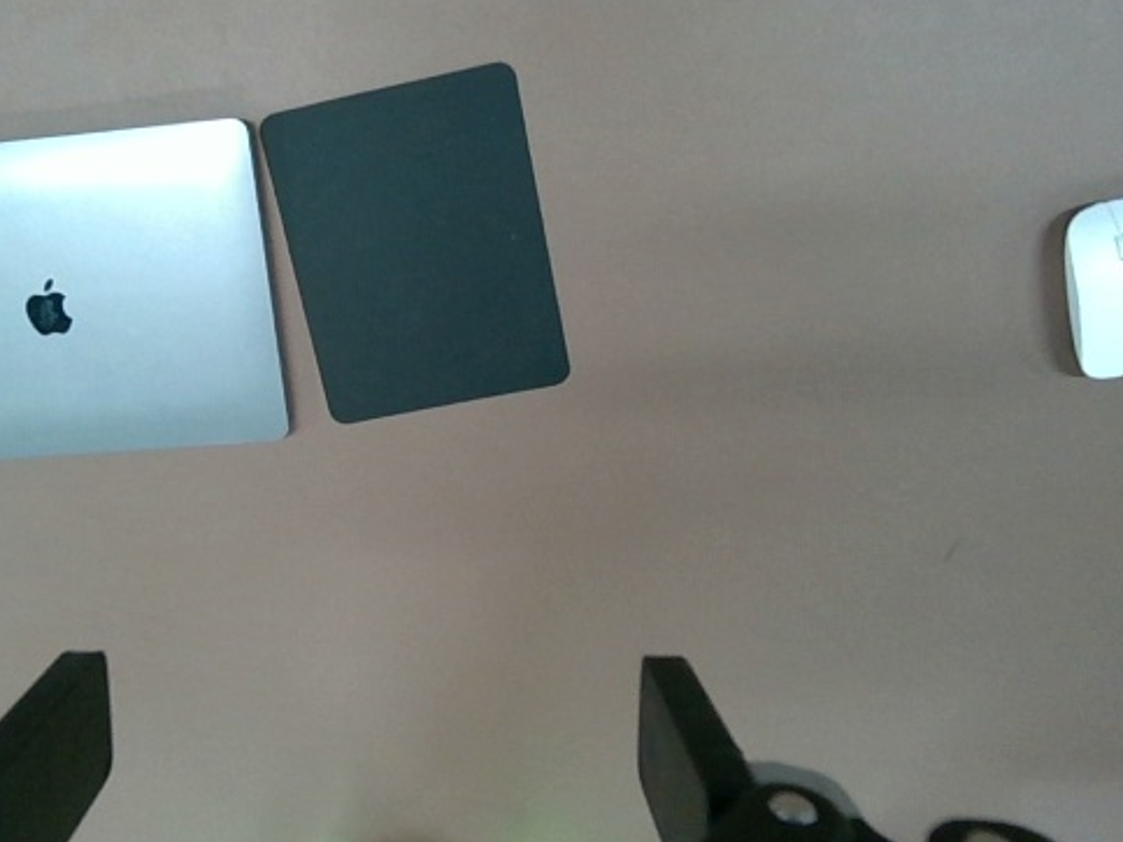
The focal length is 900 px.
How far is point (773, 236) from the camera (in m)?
0.57
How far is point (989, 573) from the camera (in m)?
0.62
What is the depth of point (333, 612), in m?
0.65
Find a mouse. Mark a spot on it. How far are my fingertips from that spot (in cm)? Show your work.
Where the fingertips would meet: at (374, 702), depth ≈ 16.4 cm
Mouse: at (1114, 289), depth ≈ 54.3 cm
Ahead = object depth − fingertip depth = 54.3 − 16.4 = 37.9 cm
Right of the fingertips ≈ 42.7 cm
Down from the fingertips ≈ -10.6 cm
Distance = √(ahead² + right² + down²) = √(37.9² + 42.7² + (-10.6)²) = 58.1 cm
